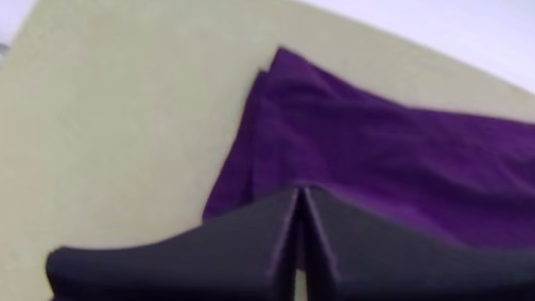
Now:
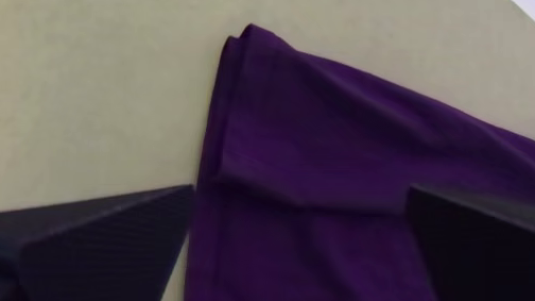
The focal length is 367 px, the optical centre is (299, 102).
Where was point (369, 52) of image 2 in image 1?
hidden
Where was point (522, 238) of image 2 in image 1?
on the gripper
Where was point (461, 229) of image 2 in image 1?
on the gripper
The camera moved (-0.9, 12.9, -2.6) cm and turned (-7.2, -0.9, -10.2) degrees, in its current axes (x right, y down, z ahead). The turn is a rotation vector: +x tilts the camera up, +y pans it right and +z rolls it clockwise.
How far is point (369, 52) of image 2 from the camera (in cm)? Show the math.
Same point in image 1: hidden, so can't triangulate
Estimated depth ≈ 32.9 cm
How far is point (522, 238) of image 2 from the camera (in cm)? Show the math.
Same point in image 1: it moves with the camera, so can't triangulate
Estimated depth ≈ 5.6 cm
